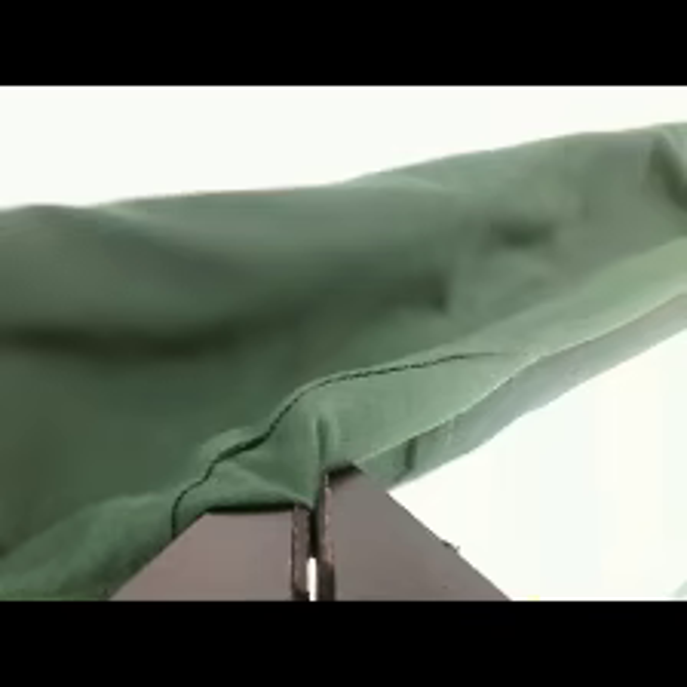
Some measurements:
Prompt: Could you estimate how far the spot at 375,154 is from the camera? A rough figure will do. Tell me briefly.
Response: 0.33 meters.

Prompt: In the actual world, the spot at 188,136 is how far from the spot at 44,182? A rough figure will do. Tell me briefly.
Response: Looks like 0.06 meters.

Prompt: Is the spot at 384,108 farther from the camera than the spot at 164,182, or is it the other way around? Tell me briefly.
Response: The spot at 384,108, by depth.

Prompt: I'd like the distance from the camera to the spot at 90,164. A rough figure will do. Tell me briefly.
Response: 0.23 meters or so.

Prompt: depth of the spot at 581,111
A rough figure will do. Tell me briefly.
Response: I'd estimate 0.44 meters.

